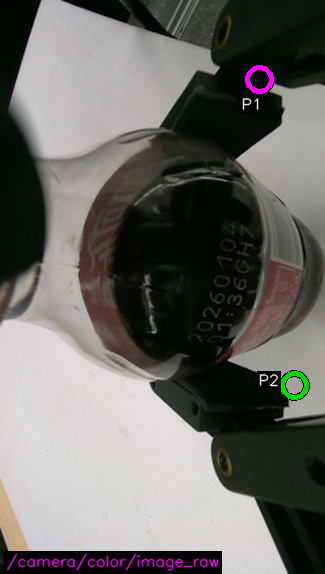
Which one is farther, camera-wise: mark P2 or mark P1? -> Probably mark P2.
